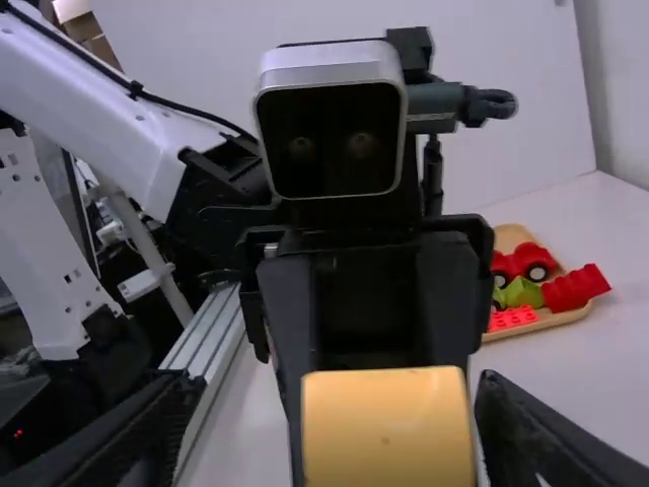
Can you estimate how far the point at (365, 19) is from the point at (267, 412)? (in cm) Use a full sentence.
The point at (365, 19) lies at a distance from the point at (267, 412) of about 60.5 cm.
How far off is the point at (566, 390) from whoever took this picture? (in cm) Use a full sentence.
The point at (566, 390) lies at roughly 35.8 cm from the camera.
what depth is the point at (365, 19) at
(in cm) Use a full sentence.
From the lens, the point at (365, 19) is about 63.7 cm away.
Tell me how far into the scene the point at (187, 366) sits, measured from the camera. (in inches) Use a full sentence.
Measured from the camera, the point at (187, 366) is 23.1 in away.
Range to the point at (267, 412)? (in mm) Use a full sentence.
The depth of the point at (267, 412) is 484 mm.
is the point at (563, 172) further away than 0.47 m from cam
yes
